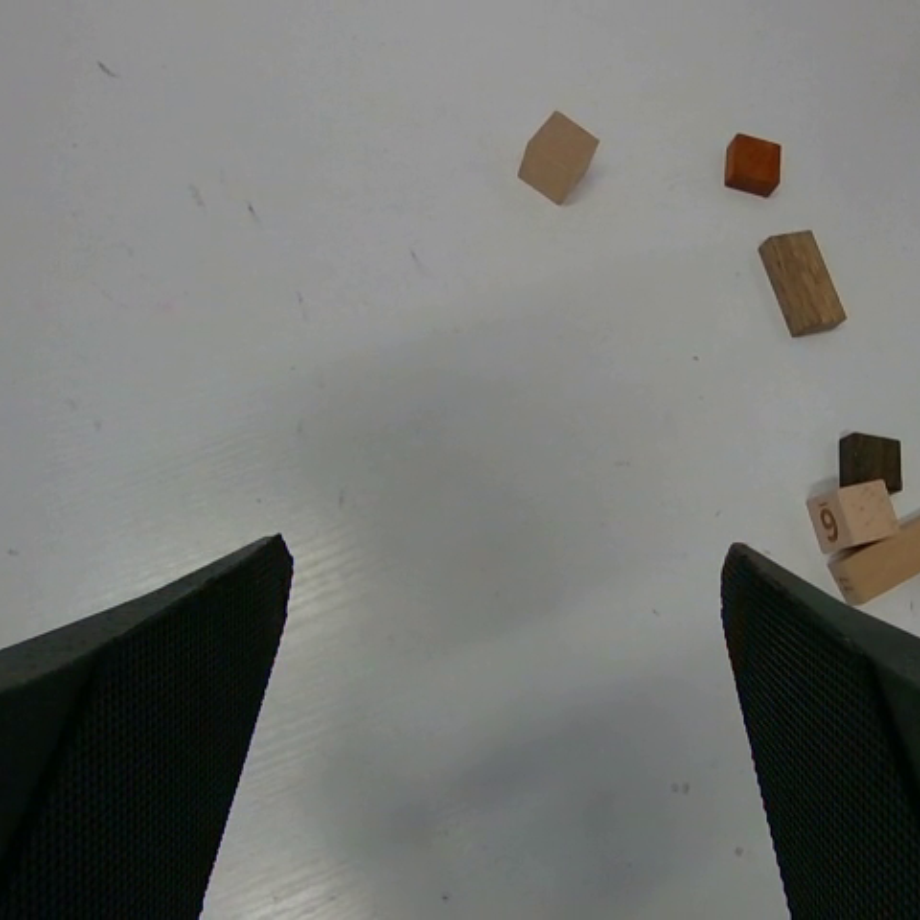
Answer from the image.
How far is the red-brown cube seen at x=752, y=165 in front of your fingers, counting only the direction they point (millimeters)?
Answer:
~343mm.
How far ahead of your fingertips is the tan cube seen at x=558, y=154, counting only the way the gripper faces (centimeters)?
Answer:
~30.7cm.
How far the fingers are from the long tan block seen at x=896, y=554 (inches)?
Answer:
~12.6in.
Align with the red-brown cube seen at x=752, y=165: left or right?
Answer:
Right.
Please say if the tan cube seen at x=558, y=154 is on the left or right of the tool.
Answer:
Right.
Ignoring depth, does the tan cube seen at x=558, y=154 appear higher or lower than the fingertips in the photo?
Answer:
Higher.
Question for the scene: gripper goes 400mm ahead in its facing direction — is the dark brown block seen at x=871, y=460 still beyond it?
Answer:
No.
